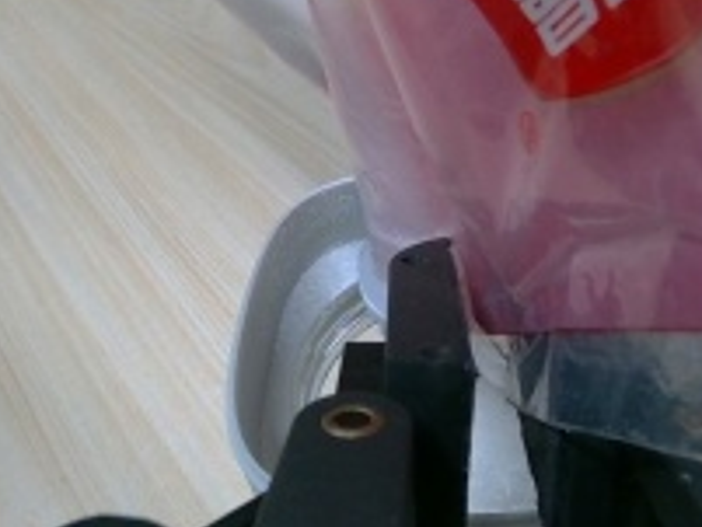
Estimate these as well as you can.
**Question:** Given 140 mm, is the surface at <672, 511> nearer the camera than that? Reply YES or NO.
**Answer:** YES.

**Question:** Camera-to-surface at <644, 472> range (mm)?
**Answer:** About 72 mm.

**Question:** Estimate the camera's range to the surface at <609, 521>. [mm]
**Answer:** About 77 mm.

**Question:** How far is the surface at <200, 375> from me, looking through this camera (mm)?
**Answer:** About 257 mm.

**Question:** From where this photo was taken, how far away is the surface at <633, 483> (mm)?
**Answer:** About 72 mm.

